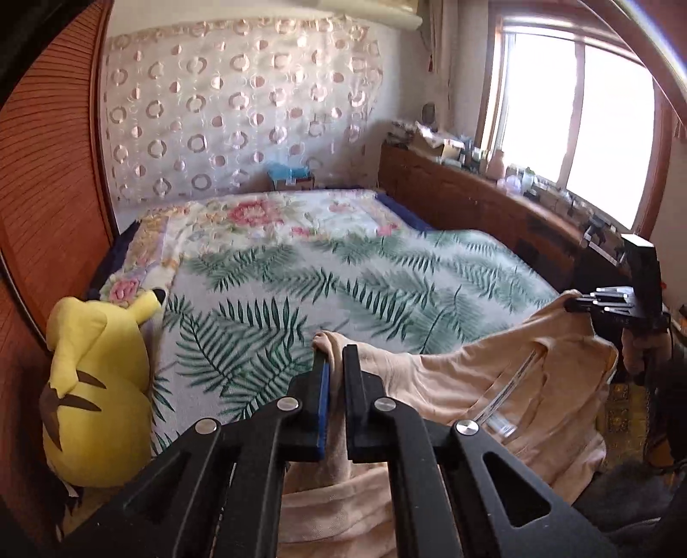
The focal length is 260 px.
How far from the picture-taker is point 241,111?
151.3 centimetres

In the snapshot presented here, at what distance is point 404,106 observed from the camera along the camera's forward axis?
75.52 inches

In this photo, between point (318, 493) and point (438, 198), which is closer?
point (318, 493)

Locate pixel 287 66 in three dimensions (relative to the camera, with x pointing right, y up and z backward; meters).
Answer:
(-0.355, 1.628, -1.410)

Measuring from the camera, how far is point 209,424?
6.1 centimetres

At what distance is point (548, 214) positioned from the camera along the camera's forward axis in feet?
3.573

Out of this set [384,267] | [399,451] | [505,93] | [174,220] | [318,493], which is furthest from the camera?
[505,93]

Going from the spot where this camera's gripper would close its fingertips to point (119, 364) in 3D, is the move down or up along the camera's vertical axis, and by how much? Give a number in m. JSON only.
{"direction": "down", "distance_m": 0.102}

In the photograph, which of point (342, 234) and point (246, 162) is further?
point (246, 162)

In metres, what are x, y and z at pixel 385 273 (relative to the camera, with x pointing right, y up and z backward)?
(0.074, 0.023, -0.393)

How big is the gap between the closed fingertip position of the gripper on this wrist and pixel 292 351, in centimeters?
14.7

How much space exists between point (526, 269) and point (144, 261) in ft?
3.598

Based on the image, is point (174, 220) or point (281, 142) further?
point (281, 142)

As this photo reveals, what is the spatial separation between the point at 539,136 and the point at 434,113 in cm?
97.0

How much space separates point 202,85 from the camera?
1261 mm

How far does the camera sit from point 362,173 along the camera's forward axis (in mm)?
2185

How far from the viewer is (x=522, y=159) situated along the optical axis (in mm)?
1398

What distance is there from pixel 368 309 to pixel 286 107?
1938 millimetres

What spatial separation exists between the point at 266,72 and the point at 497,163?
1.739 m

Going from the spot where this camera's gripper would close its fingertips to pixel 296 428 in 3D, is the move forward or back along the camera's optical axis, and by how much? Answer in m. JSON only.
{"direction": "back", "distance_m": 0.063}

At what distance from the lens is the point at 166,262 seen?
759 mm

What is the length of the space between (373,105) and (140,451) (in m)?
2.444

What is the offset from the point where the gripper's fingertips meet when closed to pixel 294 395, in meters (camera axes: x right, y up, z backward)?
(-0.013, 0.000, 0.050)

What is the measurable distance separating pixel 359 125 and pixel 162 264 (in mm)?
1881

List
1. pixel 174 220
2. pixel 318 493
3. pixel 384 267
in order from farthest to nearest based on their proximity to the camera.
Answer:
pixel 174 220 > pixel 384 267 > pixel 318 493

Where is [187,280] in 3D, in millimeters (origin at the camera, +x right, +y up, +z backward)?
(-215, 12, -342)

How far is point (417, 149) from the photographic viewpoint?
178.3 centimetres
